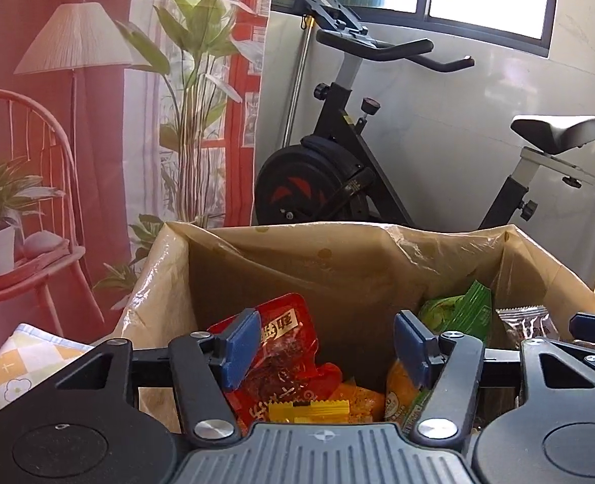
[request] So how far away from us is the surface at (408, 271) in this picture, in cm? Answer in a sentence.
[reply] The surface at (408, 271) has a depth from the camera of 29.1 centimeters.
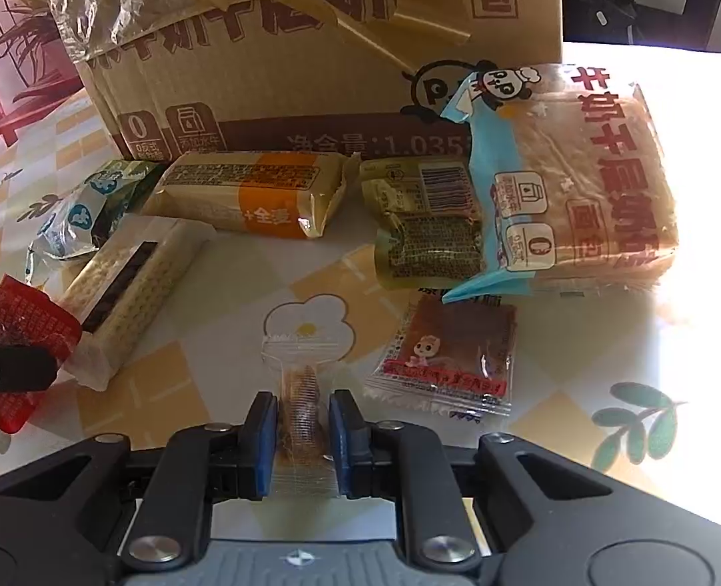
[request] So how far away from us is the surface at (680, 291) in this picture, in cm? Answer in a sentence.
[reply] The surface at (680, 291) has a depth from the camera of 17.6 centimeters.
